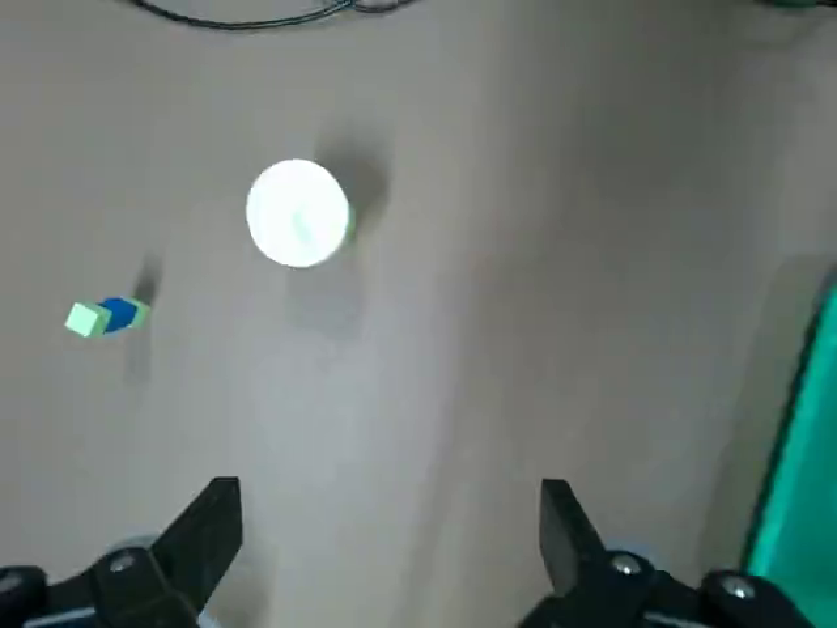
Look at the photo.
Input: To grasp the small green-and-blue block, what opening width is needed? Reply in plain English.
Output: The small green-and-blue block: about 29 mm.
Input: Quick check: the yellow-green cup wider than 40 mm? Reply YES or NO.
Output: YES
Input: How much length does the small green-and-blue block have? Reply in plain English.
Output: It's 74 mm long.
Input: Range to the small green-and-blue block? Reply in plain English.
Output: About 413 mm from the camera.
